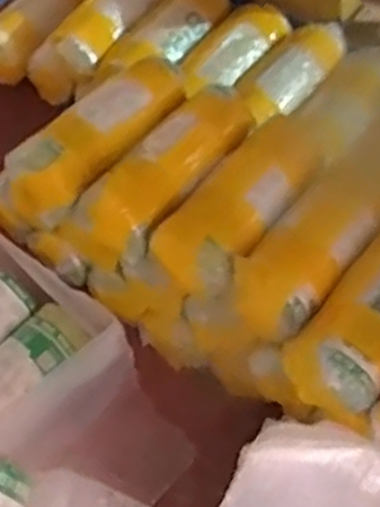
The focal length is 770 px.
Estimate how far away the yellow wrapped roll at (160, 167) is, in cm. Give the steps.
Edge pixels: (237, 92), (77, 256)
True size ≈ 26.9 cm
Size in pixels = √((237 − 77)² + (256 − 92)²) = 229 px
Depth = focal length × true size / size in pixels = 770 × 26.9 / 229 = 90.4 cm
